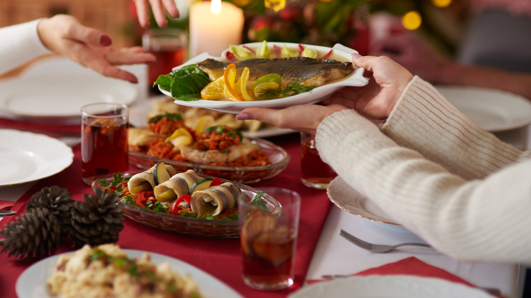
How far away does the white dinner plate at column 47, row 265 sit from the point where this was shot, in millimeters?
Roughly 871 mm.
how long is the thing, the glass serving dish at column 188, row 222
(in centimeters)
Probably 23.7 cm.
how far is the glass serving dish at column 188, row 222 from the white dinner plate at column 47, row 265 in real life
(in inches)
roughly 7.2 in
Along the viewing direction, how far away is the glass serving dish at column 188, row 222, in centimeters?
About 95.5 cm.
